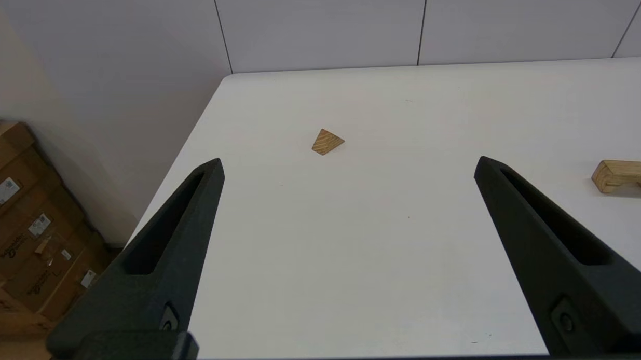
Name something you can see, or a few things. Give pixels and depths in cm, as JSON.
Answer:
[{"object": "arched block", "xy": [623, 175], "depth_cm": 37.4}, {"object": "triangular block", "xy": [328, 141], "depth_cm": 49.7}]

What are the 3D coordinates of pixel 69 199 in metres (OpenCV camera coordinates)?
(-0.772, 0.062, 1.042)

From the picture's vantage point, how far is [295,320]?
0.301m

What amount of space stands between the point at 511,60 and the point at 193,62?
67.5 centimetres

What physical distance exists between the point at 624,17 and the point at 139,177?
1172 millimetres

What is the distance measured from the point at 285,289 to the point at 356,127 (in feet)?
0.983

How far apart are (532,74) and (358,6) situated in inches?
14.49

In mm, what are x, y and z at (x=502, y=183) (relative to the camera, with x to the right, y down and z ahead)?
(58, 1, 105)

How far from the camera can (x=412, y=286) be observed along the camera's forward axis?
32.0 cm

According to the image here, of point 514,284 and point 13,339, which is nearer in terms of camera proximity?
point 514,284

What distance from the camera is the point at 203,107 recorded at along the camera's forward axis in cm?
78.3

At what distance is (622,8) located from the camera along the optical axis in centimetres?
62.4

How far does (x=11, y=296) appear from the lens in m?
0.863

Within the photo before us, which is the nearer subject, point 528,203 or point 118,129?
point 528,203

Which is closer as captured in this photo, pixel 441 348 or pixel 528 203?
pixel 528 203

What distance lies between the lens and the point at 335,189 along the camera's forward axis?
430 mm

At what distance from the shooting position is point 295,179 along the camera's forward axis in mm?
450

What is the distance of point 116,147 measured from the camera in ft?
2.833
